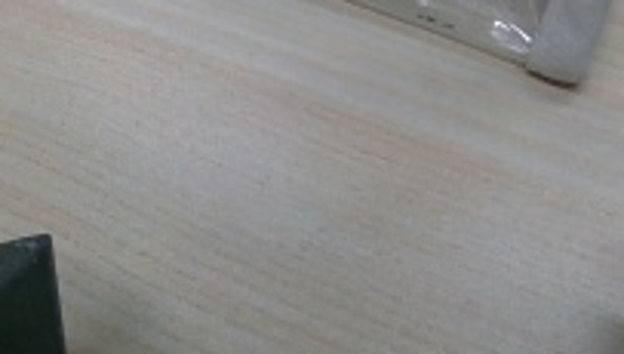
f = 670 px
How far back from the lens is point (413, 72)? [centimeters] 12.8 centimeters.
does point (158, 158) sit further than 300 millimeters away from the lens No.
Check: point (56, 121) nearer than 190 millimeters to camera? Yes.
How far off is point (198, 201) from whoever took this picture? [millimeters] 114 millimeters.
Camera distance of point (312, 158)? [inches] 4.7 inches.
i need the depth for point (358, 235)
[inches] 4.4 inches.
